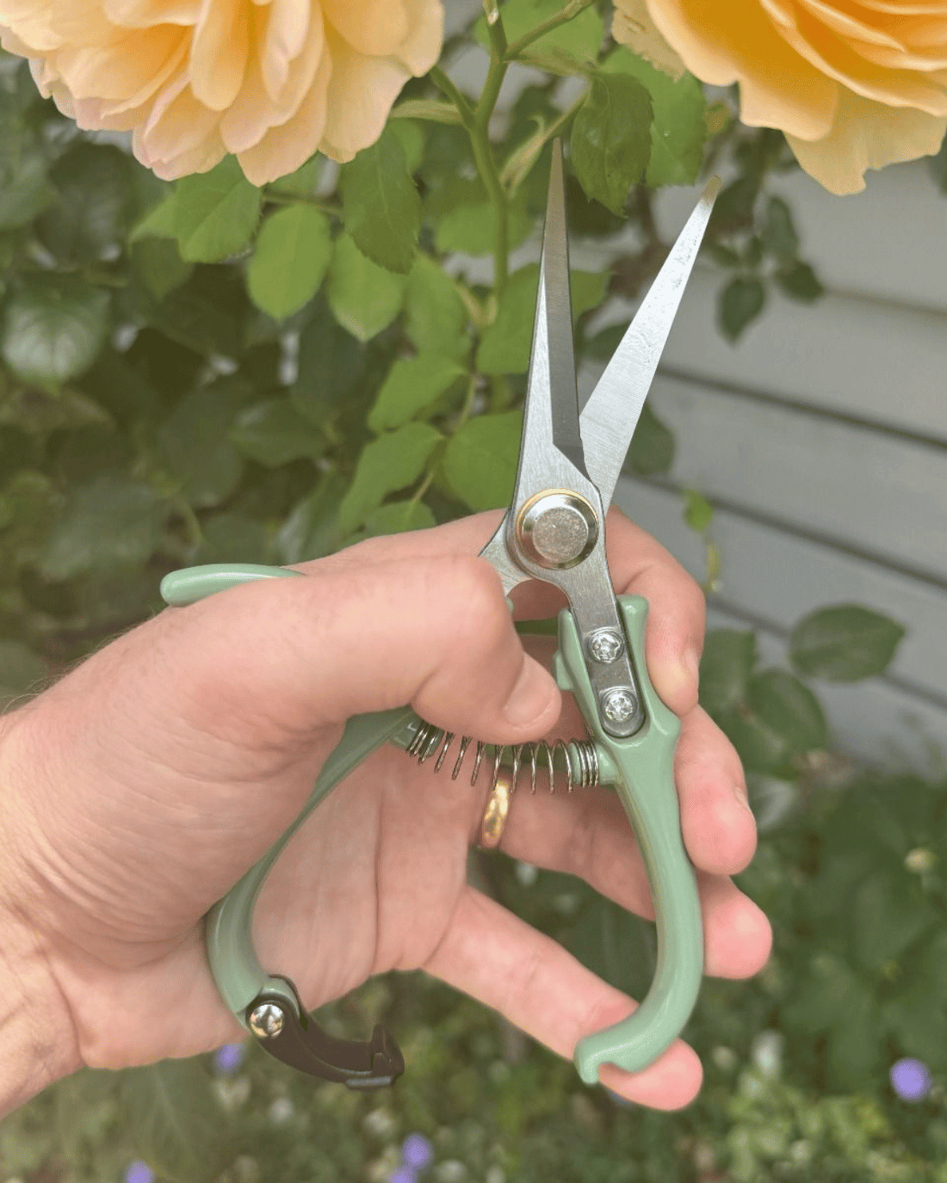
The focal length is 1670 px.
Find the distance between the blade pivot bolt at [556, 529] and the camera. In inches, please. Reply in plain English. In this image, the depth of the blade pivot bolt at [556, 529] is roughly 12.2 inches.
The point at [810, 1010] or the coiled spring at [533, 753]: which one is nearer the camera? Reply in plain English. Looking at the point at [810, 1010] and the coiled spring at [533, 753], what sits nearer the lens is the coiled spring at [533, 753].
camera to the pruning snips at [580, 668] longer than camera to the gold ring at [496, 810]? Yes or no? no
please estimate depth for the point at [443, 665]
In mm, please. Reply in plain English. From where the picture was taken, the point at [443, 665] is about 280 millimeters away.
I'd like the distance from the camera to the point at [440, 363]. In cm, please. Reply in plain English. The depth of the point at [440, 363] is 32.7 centimeters.
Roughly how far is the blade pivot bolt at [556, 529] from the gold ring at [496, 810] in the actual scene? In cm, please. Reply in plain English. From the blade pivot bolt at [556, 529] to the gold ring at [496, 810] it is 9.0 centimeters.
